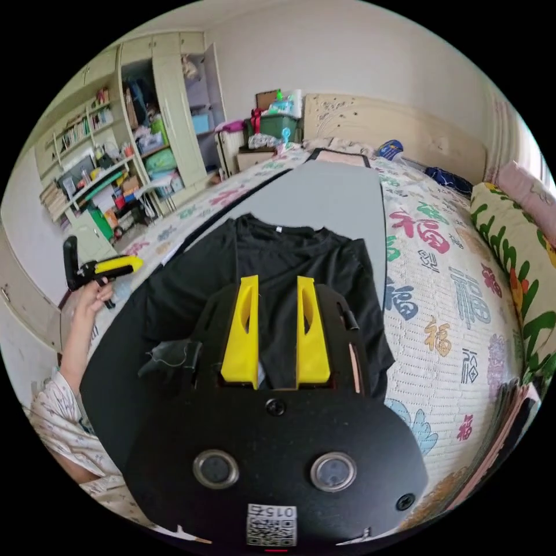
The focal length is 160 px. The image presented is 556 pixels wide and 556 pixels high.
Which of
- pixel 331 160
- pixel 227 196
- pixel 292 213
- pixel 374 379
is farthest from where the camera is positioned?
pixel 331 160

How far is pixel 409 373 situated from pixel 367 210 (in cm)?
52.9

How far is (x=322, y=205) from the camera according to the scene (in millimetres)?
549

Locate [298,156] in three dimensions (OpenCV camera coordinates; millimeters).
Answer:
(195, -1188, 1277)

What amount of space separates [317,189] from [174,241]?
0.635 metres

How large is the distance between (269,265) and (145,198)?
8.217 feet

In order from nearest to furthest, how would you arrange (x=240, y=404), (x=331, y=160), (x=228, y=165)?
1. (x=240, y=404)
2. (x=331, y=160)
3. (x=228, y=165)

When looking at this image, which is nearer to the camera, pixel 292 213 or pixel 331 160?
pixel 292 213

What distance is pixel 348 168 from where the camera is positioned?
3.024 feet

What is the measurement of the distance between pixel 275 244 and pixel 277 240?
1.5cm

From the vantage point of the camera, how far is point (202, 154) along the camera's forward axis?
2.340m

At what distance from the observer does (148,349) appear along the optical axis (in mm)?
264

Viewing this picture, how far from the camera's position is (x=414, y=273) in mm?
331

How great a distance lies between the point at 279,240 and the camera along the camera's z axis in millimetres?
415

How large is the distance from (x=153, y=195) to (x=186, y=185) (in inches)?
25.94

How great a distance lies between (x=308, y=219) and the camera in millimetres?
491

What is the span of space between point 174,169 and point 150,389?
3.068 m

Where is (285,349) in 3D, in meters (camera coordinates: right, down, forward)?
(0.013, 0.111, 0.252)

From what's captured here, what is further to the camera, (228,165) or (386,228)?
(228,165)

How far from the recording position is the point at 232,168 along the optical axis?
2.134 metres

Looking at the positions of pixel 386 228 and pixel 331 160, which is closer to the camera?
pixel 386 228

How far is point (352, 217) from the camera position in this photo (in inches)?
19.06

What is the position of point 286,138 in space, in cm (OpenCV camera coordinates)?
(9.6, -163.8, 145.2)
